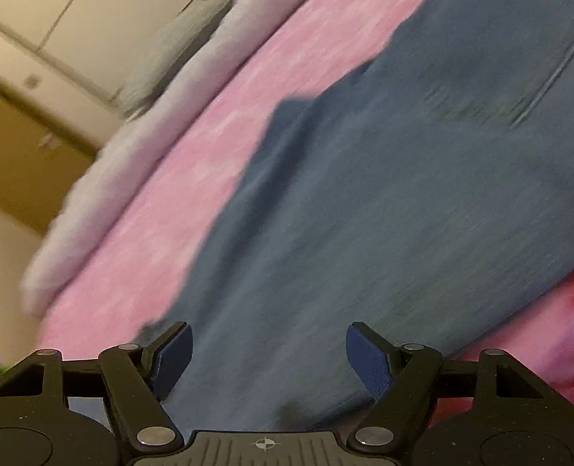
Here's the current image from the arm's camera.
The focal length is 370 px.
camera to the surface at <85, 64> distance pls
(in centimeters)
162.6 centimeters.
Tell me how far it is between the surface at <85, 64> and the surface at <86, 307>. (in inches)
59.5 inches.
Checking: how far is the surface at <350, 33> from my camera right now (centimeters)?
43.9 centimeters.
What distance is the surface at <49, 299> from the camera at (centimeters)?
108.1 centimeters.
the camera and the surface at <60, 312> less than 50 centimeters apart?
No.
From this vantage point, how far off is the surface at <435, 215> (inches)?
6.7 inches.
